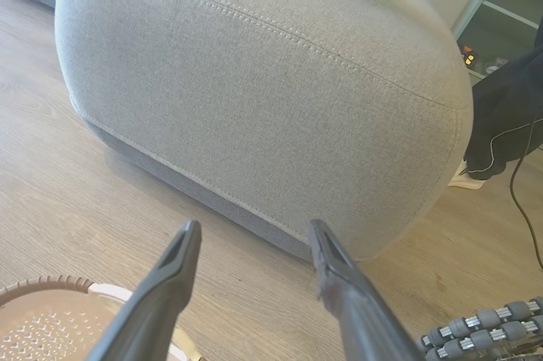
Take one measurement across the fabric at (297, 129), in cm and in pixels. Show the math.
True size ≈ 50.3 cm
Opposite edges: (101, 129), (470, 129)
Size in pixels = 470 - 101 = 369 px
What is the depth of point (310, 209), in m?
0.35
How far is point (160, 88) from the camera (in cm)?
34.7
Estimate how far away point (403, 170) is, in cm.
28.4
